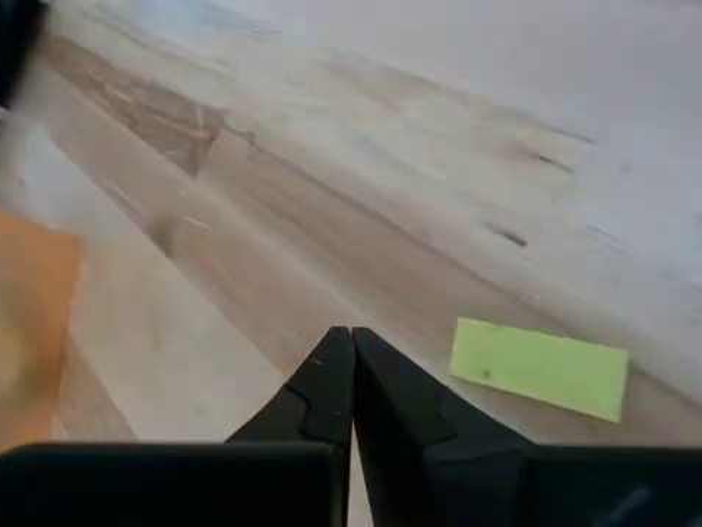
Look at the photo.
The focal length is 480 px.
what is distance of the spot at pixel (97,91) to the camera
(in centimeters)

I'd estimate 32.2 centimeters.

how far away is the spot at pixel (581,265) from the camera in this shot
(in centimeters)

I'd estimate 15.3 centimeters.

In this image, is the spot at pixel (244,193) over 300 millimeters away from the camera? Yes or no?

No.

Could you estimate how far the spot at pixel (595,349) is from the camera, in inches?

About 5.6 inches from the camera.

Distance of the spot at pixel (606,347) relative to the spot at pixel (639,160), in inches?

Roughly 2.2 inches.

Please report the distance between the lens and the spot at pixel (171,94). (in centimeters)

Maybe 27.5 centimeters.

